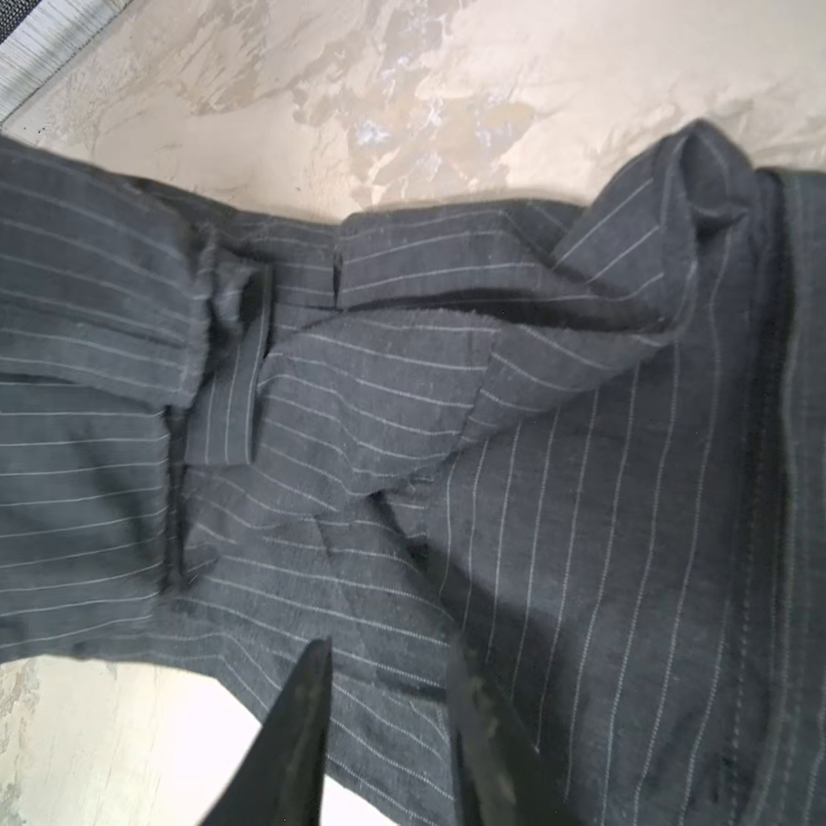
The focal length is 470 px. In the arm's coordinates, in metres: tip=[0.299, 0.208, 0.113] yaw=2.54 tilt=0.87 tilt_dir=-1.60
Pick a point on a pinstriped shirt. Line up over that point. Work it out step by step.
Pinstriped shirt: pixel (119, 420)
Spot straight below the gripper: (511, 610)
Error right in the image ≈ -0.169 m
Error up in the image ≈ 0.072 m
Image right, in the arm's axes = (cos(yaw), sin(yaw)) = (cos(2.54), sin(2.54)) = (-0.824, 0.566)
Image up, in the arm's axes = (-sin(yaw), cos(yaw)) = (-0.566, -0.824)
Move = error right × image right + error up × image up = -0.169 × (-0.824, 0.566) + 0.072 × (-0.566, -0.824) = (0.099, -0.155) m
Target = tip + move = (0.299, 0.208) + (0.099, -0.155) = (0.398, 0.053) m
Length of the move = √(0.099² + (-0.155)²) = 0.184 m
Lined up before moving (within 0.02 m)? 0.184 ≥ 0.02, so no
